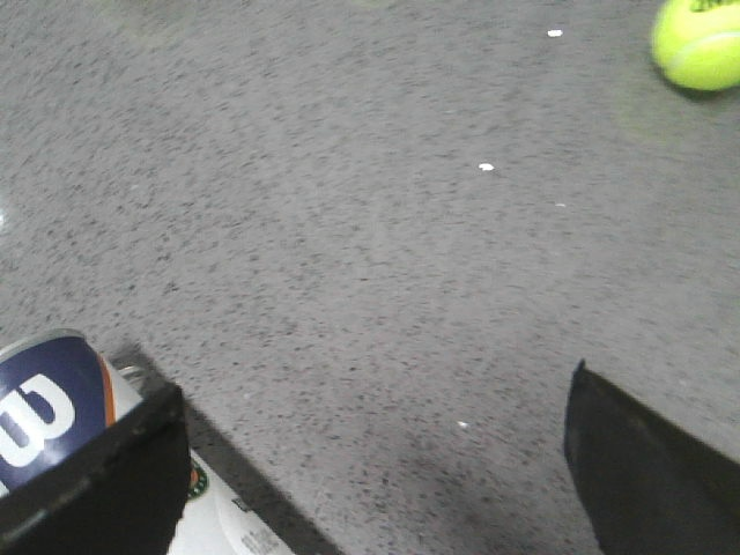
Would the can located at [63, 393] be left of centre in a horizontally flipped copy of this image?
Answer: No.
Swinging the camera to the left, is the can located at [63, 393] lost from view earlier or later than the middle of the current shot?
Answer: Later.
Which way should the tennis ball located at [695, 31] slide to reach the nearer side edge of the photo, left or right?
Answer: Right.
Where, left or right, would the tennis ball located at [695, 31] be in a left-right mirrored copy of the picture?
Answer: Left.
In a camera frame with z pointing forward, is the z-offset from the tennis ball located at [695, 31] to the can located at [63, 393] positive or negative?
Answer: Negative.
